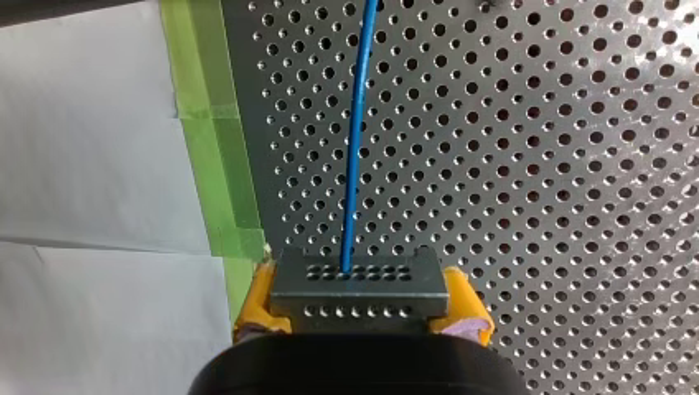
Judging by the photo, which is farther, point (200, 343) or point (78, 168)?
point (200, 343)

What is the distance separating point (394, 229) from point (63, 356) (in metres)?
0.397

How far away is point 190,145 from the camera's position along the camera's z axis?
1.325ft

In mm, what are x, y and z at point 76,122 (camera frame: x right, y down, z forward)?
(-233, -75, 423)

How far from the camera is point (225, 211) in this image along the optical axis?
417mm

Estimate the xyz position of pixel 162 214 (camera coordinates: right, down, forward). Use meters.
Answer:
(-0.164, 0.003, 0.432)

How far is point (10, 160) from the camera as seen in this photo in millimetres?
456

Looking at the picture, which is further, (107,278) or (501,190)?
(107,278)

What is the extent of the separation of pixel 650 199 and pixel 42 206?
51.2cm

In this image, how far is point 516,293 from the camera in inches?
15.20

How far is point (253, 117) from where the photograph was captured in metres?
0.384

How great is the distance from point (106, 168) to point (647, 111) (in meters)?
0.420

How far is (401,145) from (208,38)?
0.165 m

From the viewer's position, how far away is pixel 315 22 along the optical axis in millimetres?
352

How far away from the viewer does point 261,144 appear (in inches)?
15.36

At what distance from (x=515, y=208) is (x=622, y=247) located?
8.0 cm

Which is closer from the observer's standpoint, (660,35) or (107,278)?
(660,35)

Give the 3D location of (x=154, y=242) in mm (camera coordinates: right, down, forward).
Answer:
(-177, 28, 445)

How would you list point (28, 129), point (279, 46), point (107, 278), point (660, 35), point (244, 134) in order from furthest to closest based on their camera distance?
point (107, 278) > point (28, 129) > point (244, 134) > point (279, 46) > point (660, 35)

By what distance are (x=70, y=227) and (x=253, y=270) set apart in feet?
0.612

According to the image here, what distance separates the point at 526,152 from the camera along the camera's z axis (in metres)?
0.350

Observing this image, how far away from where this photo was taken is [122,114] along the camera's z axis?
40.9cm

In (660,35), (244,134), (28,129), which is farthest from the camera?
(28,129)
